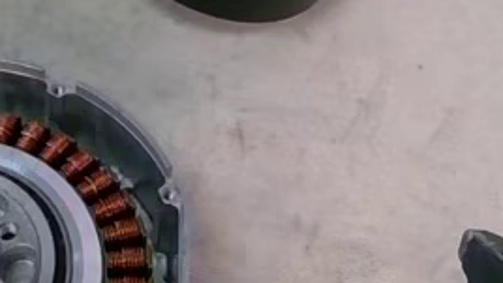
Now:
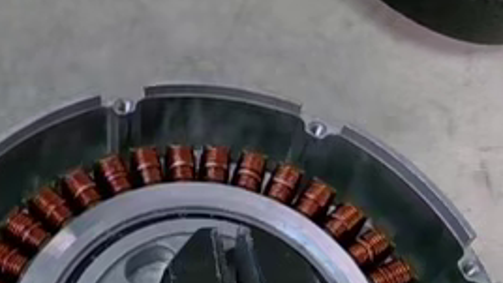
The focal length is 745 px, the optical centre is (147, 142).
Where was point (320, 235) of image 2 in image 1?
[52, 175]
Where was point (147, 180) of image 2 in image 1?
out of view
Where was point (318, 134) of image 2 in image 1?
[58, 94]
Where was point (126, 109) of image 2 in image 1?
out of view
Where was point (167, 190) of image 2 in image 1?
out of view
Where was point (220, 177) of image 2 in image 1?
out of view
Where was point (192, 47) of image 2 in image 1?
out of view
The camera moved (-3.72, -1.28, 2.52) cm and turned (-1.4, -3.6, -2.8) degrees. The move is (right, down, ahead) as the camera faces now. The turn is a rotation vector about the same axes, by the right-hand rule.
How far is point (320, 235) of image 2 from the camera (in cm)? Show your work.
Same point in image 1: (52, 175)
Lens distortion: small
With the camera's turn undone = (52, 175) rotated by (1.4, 3.6, 2.8) degrees = (98, 153)
Disparity in x = 98 - 320 = -222 px
Pixels from centre = 98 - 147 = -49 px
Depth = (focal length * move right - pixels from centre * move ahead) / disparity = (745 * (-3.72) - (-49) * 2.52) / (-222) = (-2771.4 - (-123.48)) / (-222) = -2647.92 / (-222) = 11.9 cm
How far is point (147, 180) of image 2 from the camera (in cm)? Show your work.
Same point in image 1: out of view, so can't triangulate
Estimated depth ~ 12.3 cm
